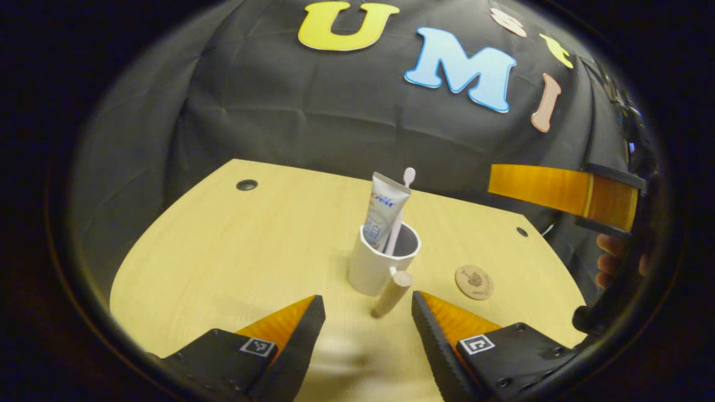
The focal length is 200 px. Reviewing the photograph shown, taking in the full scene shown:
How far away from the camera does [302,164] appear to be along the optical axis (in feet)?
2.164

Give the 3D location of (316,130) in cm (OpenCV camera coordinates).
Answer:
(-13.0, -25.5, 58.8)

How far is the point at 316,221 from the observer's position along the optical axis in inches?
15.86

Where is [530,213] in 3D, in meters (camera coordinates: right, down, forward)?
(0.703, 0.049, 0.577)

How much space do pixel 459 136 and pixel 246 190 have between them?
26.12 inches

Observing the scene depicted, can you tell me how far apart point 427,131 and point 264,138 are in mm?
543

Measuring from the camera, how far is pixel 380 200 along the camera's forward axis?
219 millimetres

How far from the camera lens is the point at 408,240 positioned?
27.0cm

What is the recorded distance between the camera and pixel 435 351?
68 mm

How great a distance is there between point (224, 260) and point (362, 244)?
23.2 centimetres

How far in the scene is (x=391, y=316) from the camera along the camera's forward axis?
23.7cm

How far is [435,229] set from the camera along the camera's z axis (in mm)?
457

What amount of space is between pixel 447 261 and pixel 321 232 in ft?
0.872

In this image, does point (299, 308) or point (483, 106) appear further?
point (483, 106)

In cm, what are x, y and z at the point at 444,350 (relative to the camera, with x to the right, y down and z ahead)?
(4.1, 8.1, 6.2)

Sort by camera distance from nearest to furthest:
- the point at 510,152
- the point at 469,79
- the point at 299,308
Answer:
the point at 299,308 < the point at 469,79 < the point at 510,152

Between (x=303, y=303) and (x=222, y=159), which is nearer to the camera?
(x=303, y=303)

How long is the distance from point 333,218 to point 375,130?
347 millimetres

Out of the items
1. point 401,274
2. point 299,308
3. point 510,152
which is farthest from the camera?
point 510,152

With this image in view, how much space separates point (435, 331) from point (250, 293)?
0.827 ft

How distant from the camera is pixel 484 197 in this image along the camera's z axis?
0.684 m

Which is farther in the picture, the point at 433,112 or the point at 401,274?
the point at 433,112

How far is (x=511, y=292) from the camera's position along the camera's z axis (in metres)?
0.285
